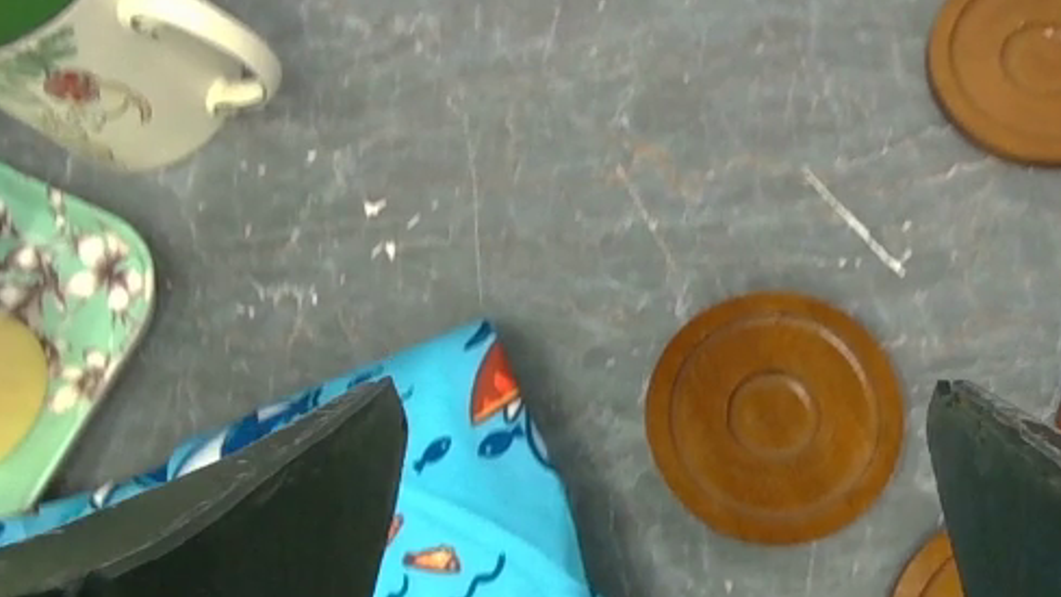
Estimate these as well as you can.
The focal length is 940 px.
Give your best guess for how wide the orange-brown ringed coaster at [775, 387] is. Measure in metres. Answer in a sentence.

I'd estimate 0.108 m.

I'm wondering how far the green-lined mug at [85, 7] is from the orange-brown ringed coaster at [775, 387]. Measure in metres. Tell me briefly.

Around 0.327 m, point to point.

